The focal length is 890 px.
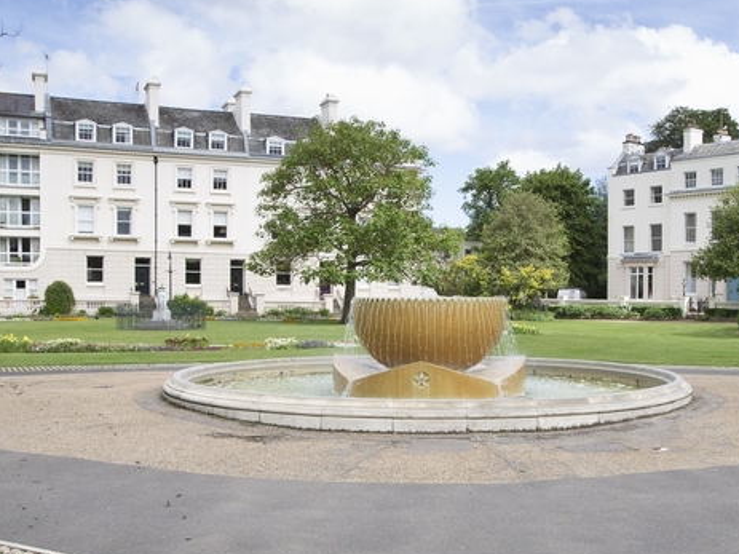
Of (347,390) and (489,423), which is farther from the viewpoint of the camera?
(347,390)

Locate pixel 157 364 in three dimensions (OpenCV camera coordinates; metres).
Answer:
(-5.34, 2.31, 23.17)

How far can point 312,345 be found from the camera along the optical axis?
1159 inches

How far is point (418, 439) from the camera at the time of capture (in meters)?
11.2

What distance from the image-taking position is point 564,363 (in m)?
19.4

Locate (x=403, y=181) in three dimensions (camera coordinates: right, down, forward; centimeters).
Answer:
(187, -475, 4545)

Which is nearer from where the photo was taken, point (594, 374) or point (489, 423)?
point (489, 423)

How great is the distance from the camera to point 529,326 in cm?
4151

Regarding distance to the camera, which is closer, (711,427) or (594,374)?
(711,427)

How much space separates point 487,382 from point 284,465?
210 inches

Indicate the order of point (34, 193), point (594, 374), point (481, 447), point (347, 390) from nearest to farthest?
point (481, 447)
point (347, 390)
point (594, 374)
point (34, 193)

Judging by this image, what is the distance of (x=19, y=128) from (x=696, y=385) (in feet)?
178

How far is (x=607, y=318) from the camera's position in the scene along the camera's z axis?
53.5 m

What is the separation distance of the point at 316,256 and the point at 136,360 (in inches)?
1076

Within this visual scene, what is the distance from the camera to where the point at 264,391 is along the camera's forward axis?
16526mm

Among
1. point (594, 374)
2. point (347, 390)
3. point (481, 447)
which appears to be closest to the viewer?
point (481, 447)

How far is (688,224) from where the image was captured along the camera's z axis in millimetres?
60893

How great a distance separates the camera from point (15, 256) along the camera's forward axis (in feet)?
196

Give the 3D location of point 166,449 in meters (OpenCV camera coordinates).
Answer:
(-2.36, 2.07, 10.66)

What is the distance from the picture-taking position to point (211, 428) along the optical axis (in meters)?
12.1

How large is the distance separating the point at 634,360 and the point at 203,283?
44340 millimetres

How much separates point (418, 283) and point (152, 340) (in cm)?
1804

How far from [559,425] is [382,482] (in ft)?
12.3
